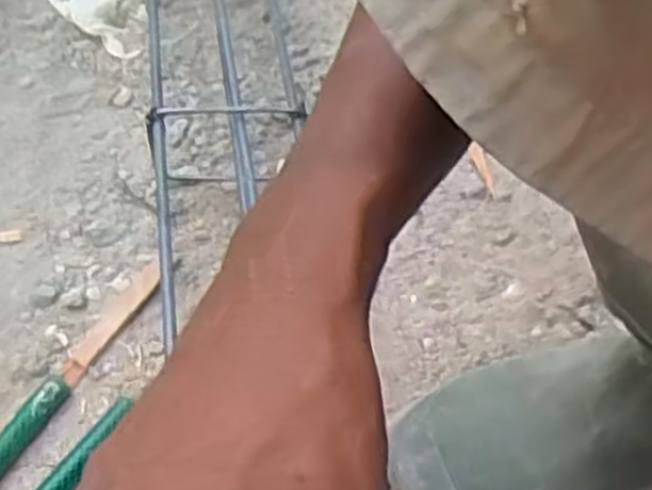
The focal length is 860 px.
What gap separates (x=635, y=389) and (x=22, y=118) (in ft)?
1.774

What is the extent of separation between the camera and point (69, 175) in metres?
0.692

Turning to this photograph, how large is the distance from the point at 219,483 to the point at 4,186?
54.5cm

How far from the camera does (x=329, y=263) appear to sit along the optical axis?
0.765ft

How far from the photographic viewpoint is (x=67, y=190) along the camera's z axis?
2.229 ft

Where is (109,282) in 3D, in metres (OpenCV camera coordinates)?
(-0.160, 0.028, 0.622)

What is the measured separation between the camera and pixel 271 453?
0.203 m

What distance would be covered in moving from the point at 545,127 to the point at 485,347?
1.313 ft

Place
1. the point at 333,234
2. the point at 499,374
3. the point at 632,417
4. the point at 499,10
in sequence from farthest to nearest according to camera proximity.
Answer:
the point at 499,374
the point at 632,417
the point at 333,234
the point at 499,10

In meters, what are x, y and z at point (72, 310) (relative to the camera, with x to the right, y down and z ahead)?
(-0.181, 0.047, 0.605)

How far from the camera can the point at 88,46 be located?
0.803 m

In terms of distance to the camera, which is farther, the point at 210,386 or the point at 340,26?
the point at 340,26

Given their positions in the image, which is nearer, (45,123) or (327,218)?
(327,218)

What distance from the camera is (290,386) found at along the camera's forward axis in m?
0.213

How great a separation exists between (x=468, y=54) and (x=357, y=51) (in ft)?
0.239

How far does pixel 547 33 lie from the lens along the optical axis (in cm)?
20.0

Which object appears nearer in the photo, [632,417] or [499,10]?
[499,10]

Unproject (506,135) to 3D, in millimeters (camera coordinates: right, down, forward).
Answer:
(45, -28, 220)

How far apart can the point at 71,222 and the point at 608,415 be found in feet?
1.331

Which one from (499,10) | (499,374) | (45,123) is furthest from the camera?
(45,123)

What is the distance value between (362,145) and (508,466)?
0.954ft

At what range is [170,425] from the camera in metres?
0.209

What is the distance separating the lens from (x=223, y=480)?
197mm
